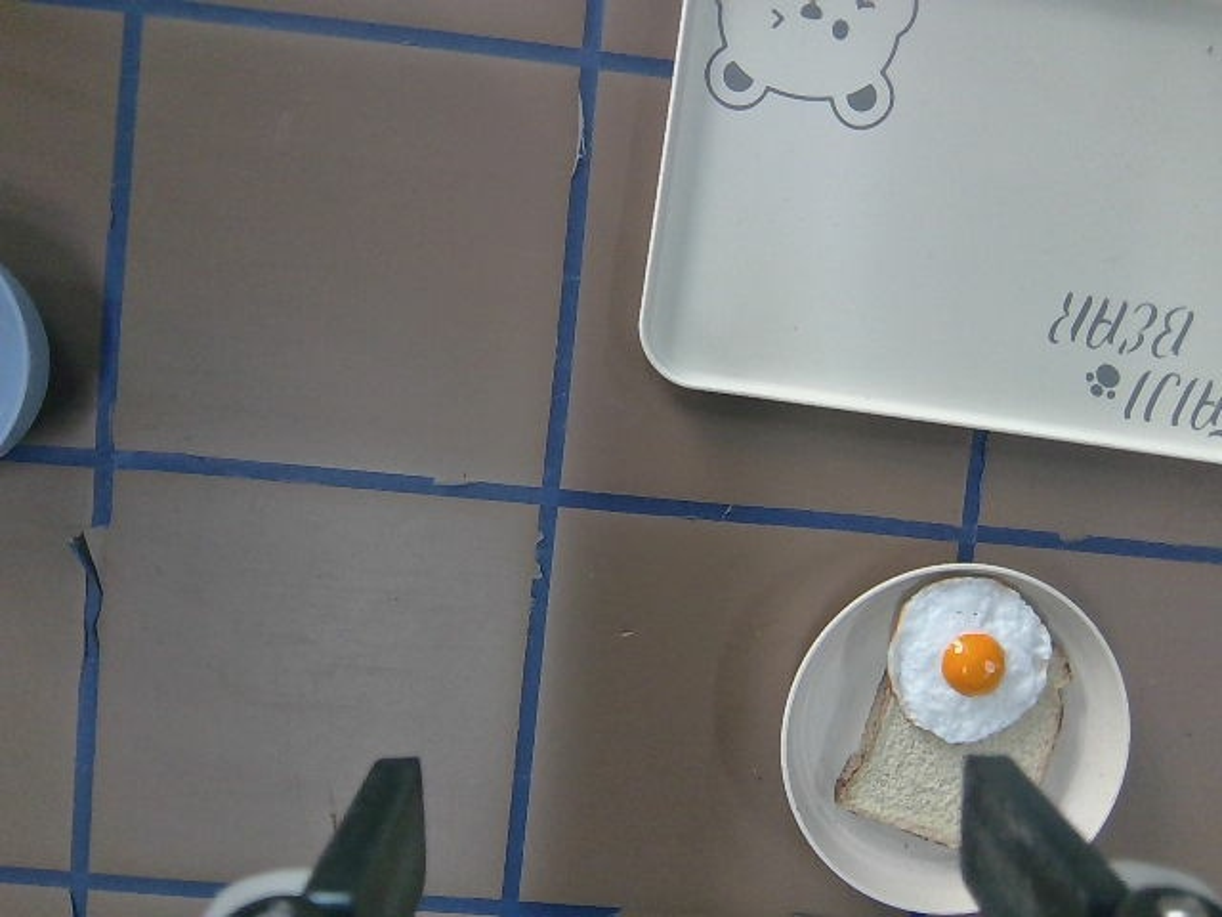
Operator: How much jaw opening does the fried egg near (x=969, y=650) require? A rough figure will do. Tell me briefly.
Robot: 9 centimetres or so.
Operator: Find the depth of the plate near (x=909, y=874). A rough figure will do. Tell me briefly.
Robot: 51 centimetres, roughly.
